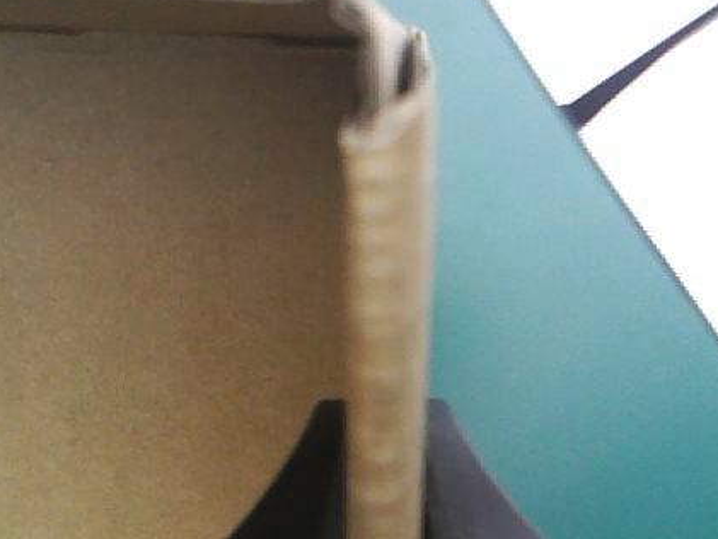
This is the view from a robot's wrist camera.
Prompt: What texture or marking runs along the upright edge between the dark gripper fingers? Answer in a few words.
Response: Faint horizontal ridges

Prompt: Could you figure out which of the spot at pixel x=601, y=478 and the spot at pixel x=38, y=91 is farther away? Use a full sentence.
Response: Of the pair the spot at pixel x=601, y=478 and the spot at pixel x=38, y=91, the one farther out is the spot at pixel x=601, y=478.

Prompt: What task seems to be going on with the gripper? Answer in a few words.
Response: Gripping a box's edge

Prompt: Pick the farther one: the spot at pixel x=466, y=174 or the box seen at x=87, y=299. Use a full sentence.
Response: Of the spot at pixel x=466, y=174 and the box seen at x=87, y=299, the one sitting further away is the spot at pixel x=466, y=174.

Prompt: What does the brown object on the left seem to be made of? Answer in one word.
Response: Cardboard

